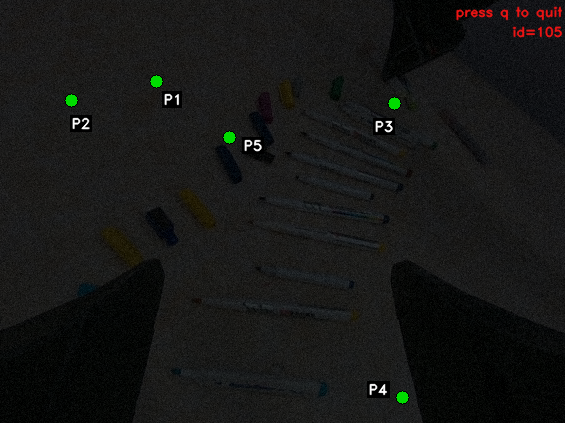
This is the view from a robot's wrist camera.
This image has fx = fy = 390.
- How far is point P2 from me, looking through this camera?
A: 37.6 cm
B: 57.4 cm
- A
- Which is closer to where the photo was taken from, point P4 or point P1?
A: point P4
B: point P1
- A
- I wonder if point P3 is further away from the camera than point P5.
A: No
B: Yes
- B
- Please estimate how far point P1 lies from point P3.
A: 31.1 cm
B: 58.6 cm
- A
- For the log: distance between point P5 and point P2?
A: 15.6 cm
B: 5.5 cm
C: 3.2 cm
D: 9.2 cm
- A
